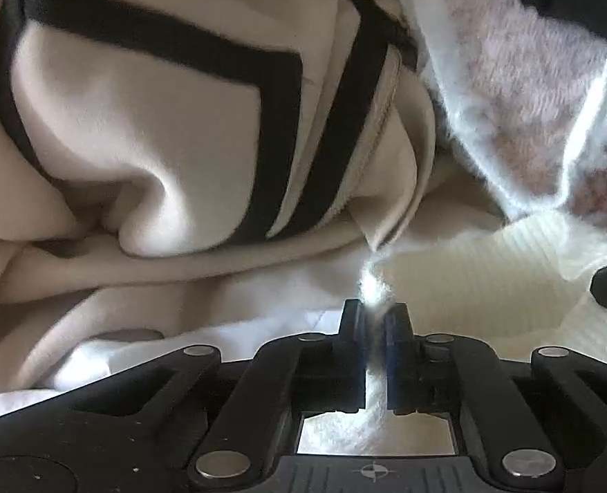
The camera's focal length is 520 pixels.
Q1. please estimate depth for the surface at (317, 8)
Answer in inches. Number only.
A1. 7.3

Q2. Estimate the distance between the camera and the surface at (442, 162). Answer in inches. Number only.
A2. 8.1

Q3. Is the camera closer to the surface at (36, 135) than to the surface at (192, 240)? Answer yes or no.
A3. Yes

Q4. Estimate the distance between the camera and the surface at (169, 178). Answer in inches. Number only.
A4. 6.7

Q5. Find which of the surface at (142, 86) and the surface at (509, 117) lies farther from the camera.
A5. surface at (509, 117)

Q6. distance from the surface at (142, 86) to the surface at (36, 135) (inches)? Number only.
A6. 1.7

